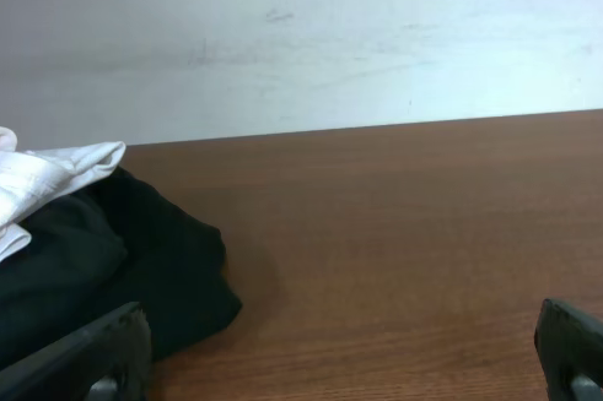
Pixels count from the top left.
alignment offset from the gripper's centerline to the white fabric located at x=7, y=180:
Left by 8.3 inches, down by 1.4 inches
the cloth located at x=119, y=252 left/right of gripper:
Left
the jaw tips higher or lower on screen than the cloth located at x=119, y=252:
Lower
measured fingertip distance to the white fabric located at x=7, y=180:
10.3 inches
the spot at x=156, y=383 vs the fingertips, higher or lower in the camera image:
Lower
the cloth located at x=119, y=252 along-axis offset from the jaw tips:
5.8 inches
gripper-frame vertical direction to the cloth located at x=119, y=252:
Down
